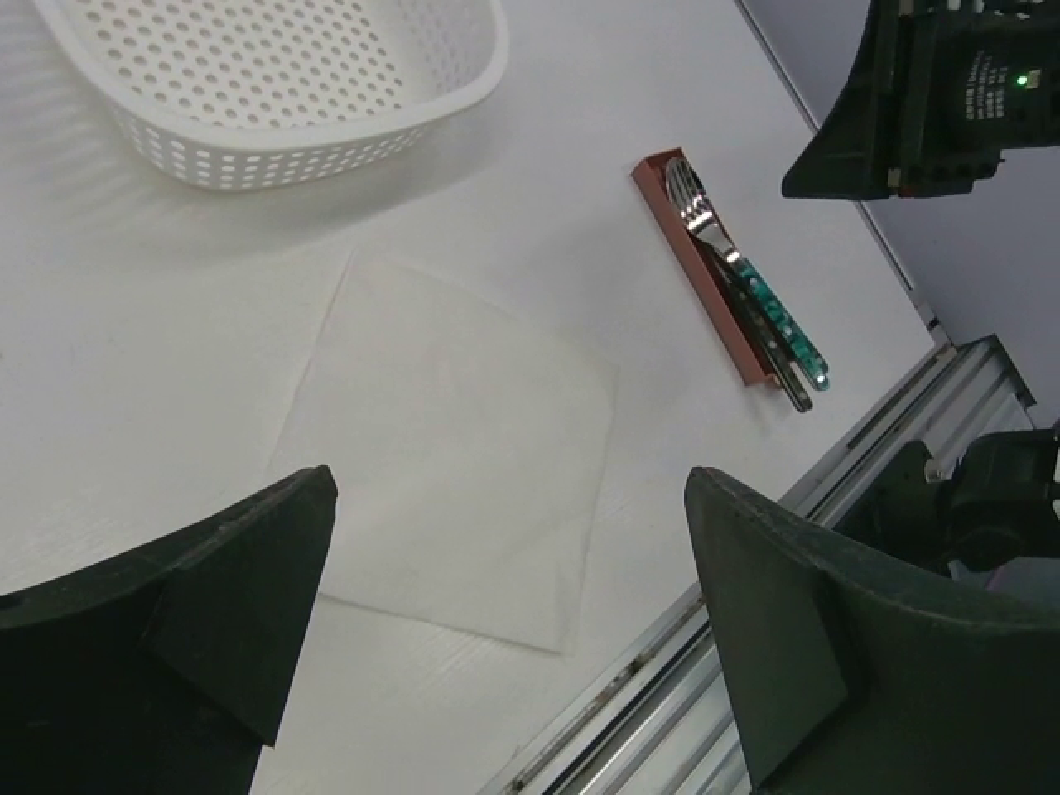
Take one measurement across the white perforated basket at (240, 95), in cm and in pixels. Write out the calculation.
Physical size ~ 18.7 cm
Opposite edges: (103, 95), (486, 95)
Size in pixels = 486 - 103 = 383 px
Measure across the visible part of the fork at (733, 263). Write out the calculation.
Physical size ~ 21.6 cm
Opposite edges: (667, 166), (821, 390)
Size in pixels = sqrt((821 - 667)**2 + (390 - 166)**2) = 272 px
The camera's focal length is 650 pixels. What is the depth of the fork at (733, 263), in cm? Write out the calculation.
Distance = focal length * physical size / size in pixels = 650 * 21.6 / 272 = 51.6 cm
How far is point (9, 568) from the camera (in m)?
0.285
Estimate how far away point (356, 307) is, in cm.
39.1
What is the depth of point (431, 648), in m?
0.360
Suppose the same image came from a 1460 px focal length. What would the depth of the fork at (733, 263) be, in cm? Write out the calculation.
Distance = focal length * physical size / size in pixels = 1460 * 21.6 / 272 = 115.9 cm
